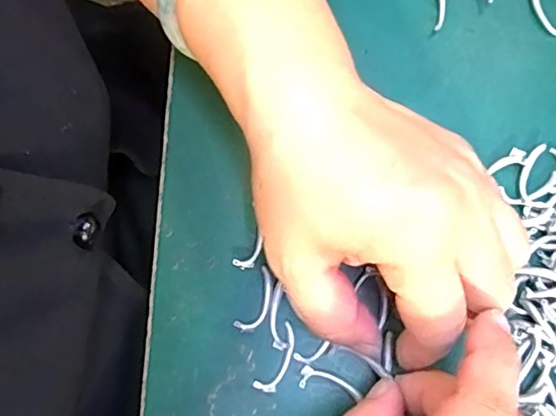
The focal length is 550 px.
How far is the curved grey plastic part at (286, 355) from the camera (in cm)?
22.8
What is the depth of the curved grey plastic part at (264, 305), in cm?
23.2
